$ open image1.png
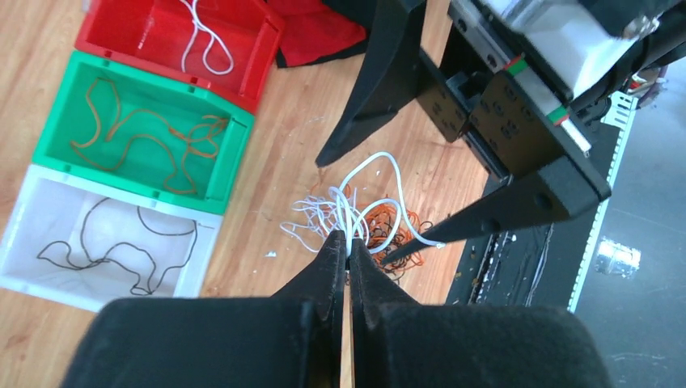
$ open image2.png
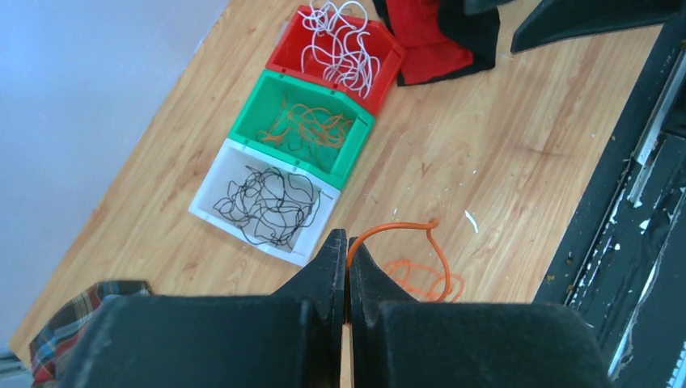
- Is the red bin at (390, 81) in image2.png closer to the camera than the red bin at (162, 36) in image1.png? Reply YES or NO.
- NO
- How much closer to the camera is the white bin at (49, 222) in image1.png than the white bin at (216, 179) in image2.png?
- 14.8 cm
